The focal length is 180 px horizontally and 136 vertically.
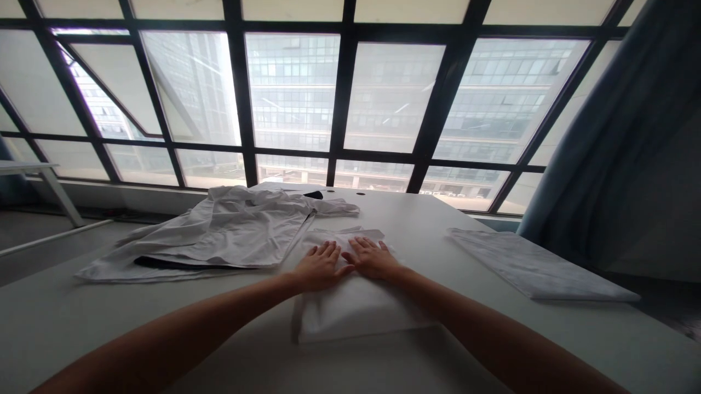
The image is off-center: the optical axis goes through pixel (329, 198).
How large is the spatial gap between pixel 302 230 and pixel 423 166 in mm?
1515

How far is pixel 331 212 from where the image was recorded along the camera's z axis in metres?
0.747

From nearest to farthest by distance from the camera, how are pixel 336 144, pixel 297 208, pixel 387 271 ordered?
pixel 387 271, pixel 297 208, pixel 336 144

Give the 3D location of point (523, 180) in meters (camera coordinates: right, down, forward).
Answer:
(3.451, -0.434, 3.117)

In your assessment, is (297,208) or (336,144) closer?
(297,208)

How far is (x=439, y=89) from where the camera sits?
1376 millimetres

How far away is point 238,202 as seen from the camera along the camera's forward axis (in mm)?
732

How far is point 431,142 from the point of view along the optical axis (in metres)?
1.538

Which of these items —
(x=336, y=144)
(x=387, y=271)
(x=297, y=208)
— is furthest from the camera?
(x=336, y=144)

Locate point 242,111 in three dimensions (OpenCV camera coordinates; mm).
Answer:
(-743, -980, 1485)

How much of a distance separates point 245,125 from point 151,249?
153.6cm

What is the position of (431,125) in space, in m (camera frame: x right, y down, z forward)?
(0.854, -0.811, 1.465)

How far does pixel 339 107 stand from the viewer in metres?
1.417

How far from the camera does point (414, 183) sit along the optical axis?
5.718 ft

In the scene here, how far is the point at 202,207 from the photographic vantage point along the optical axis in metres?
0.618

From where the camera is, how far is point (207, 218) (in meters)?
0.570

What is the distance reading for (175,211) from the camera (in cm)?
198.7

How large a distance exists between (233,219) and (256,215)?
7.9cm

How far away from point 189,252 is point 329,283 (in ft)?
1.180

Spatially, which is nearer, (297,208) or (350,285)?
(350,285)

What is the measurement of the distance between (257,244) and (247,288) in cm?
24.1

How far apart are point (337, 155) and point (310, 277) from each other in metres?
1.498
